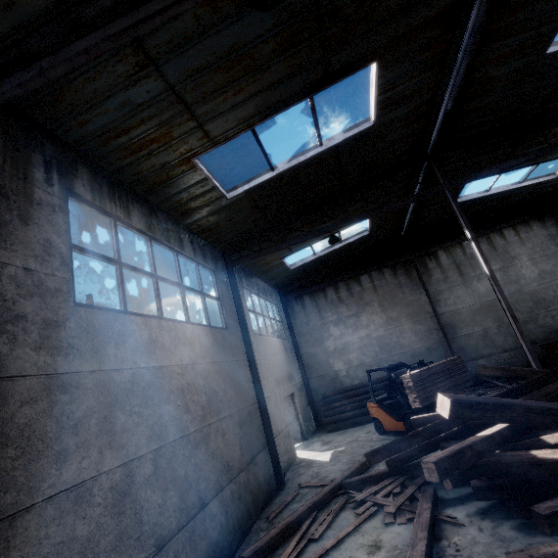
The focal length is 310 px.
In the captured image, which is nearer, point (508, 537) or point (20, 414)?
point (20, 414)

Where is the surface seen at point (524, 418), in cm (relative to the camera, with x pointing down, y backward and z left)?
(163, -365, -286)

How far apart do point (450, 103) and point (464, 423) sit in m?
7.82

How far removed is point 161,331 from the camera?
254 inches

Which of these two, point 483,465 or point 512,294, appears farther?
point 512,294

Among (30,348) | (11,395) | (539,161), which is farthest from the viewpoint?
(539,161)

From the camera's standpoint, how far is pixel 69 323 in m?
4.45

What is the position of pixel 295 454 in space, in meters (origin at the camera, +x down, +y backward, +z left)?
(6.74, -12.11, -0.62)

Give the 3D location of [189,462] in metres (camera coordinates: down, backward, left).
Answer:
(3.45, -5.97, 1.68)

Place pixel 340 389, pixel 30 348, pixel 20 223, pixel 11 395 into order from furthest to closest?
pixel 340 389
pixel 20 223
pixel 30 348
pixel 11 395

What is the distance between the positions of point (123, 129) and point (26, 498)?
5.61 metres

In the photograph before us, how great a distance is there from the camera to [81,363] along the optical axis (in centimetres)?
443

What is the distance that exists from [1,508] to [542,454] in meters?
6.84

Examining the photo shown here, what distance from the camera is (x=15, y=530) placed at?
313 cm

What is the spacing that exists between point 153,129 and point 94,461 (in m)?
5.56

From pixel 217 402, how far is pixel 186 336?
186cm

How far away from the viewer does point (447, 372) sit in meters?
10.3

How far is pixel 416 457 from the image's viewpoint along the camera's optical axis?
6.83 metres

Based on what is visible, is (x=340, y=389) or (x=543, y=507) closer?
(x=543, y=507)

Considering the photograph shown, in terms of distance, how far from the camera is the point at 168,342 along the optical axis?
659cm

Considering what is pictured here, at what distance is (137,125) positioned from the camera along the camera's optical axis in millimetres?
5803

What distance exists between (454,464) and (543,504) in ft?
3.42

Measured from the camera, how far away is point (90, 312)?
16.0ft
